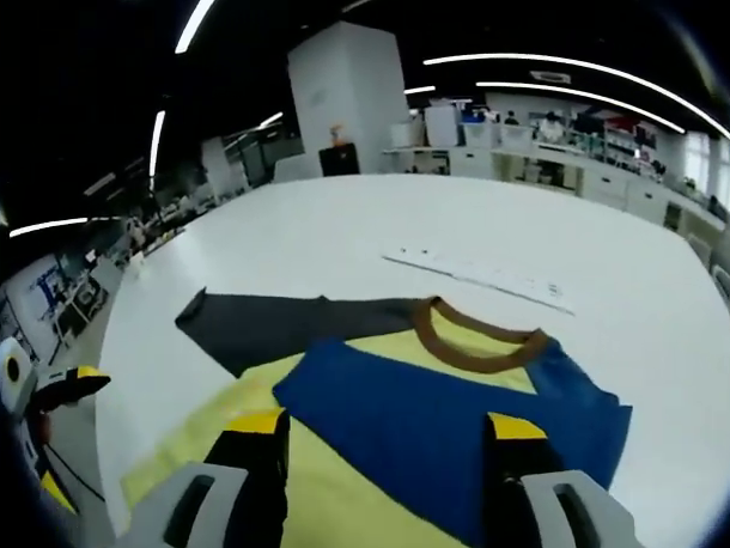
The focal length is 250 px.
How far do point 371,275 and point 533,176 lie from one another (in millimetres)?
4678

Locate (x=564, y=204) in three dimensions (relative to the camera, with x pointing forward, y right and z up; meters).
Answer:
(0.515, 0.532, 0.207)

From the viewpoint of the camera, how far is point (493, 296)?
0.268 meters

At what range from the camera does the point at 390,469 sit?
0.436 feet

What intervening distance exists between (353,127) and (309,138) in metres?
0.701

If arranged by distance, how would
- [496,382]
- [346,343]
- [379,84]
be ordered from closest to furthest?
1. [496,382]
2. [346,343]
3. [379,84]

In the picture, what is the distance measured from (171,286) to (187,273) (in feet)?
0.185

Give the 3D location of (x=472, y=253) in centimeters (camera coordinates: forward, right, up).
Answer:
(36.0, 16.1, 3.4)

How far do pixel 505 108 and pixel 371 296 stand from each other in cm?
648.8

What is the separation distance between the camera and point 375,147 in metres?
2.584

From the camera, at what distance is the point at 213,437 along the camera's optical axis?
167mm

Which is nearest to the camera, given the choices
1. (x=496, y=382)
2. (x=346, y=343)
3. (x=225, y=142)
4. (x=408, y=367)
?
(x=496, y=382)

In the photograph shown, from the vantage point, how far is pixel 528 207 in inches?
19.77

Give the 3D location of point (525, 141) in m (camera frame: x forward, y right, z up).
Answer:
(1.567, 1.279, 1.126)

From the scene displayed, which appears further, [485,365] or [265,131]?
[265,131]

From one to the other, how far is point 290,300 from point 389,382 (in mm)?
195

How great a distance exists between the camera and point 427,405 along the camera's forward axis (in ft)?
0.560

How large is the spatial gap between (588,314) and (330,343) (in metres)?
0.295

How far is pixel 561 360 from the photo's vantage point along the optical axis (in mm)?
165

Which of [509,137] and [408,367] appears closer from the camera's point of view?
[408,367]

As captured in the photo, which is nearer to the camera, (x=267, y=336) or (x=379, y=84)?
(x=267, y=336)

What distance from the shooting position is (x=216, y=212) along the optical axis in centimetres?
132.2

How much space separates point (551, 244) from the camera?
13.63 inches
